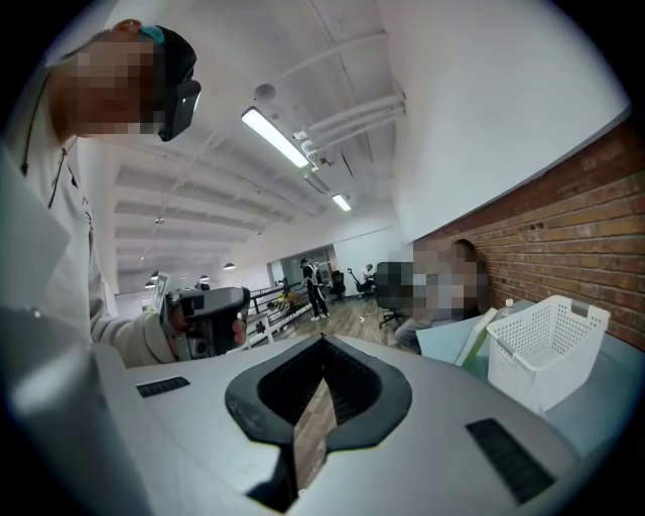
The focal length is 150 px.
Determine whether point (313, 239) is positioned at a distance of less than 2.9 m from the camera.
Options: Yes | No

No

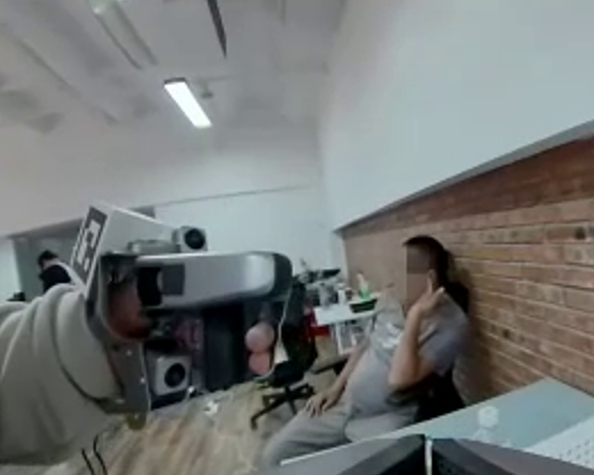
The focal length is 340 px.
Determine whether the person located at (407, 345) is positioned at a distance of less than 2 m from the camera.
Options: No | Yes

Yes

